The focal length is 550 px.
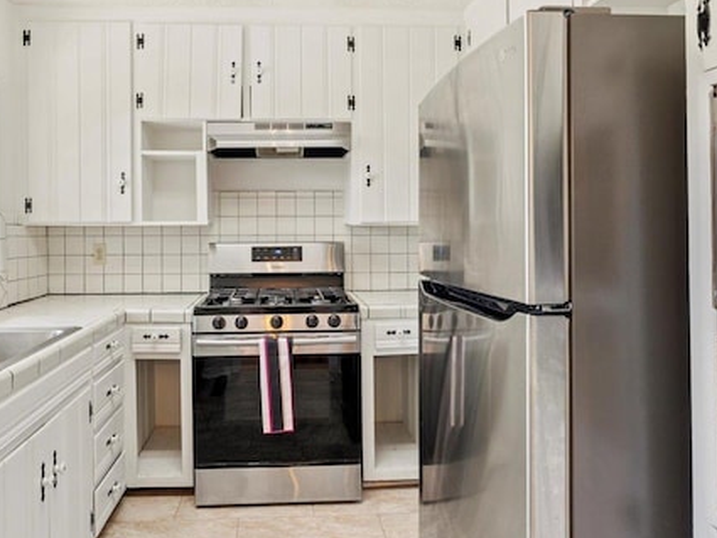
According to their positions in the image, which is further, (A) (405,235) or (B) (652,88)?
(A) (405,235)

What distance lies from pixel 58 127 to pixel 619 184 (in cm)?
268

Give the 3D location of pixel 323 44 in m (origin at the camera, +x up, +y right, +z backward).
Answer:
(1.19, -0.19, -2.85)

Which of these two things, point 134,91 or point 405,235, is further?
point 405,235

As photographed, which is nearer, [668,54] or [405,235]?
[668,54]

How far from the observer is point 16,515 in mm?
1487

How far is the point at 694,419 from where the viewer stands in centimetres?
108

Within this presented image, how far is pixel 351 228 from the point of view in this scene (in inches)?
126

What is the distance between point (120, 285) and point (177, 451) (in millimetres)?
977

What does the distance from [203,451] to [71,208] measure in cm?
141

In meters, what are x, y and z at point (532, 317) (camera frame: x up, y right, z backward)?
(-0.10, 0.34, -1.12)

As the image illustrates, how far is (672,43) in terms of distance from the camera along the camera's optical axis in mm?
1114

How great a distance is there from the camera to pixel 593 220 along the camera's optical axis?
1.11 m

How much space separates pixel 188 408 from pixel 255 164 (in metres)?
1.38

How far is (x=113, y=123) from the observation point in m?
2.74

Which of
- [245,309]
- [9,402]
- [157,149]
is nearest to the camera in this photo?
[9,402]

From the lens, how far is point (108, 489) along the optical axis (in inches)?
91.2

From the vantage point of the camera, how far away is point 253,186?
310 cm

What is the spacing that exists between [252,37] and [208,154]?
0.66 metres

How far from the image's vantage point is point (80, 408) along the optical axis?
1989mm

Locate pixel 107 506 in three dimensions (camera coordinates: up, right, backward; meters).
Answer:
(-1.01, -1.07, -2.30)

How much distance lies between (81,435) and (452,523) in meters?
1.38

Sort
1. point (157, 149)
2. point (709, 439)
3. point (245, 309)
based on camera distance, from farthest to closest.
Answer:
1. point (157, 149)
2. point (245, 309)
3. point (709, 439)
